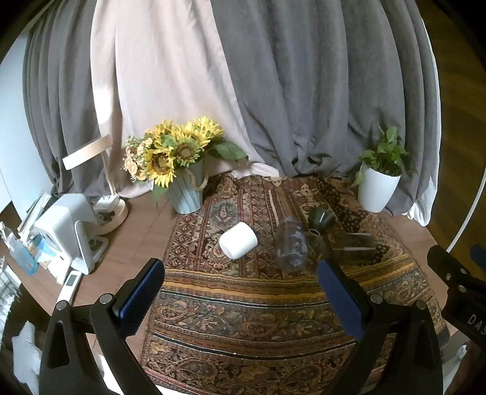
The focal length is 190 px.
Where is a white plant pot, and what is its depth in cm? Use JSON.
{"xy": [378, 188], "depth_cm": 44.5}
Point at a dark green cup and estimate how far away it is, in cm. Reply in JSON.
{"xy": [321, 217], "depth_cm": 43.2}
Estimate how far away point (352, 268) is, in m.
0.356
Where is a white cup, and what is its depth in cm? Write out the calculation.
Pixel: (238, 244)
Opposite edges: (222, 252), (253, 231)
Apparent size = √((253 - 222)² + (252 - 231)²) = 37 px
True size ≈ 8.1 cm
Distance from the camera = focal length × true size / apparent size = 190 × 8.1 / 37 = 41.6 cm
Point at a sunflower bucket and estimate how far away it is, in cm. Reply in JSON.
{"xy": [186, 190], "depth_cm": 50.4}
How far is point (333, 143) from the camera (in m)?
0.478
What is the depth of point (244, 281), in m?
0.364
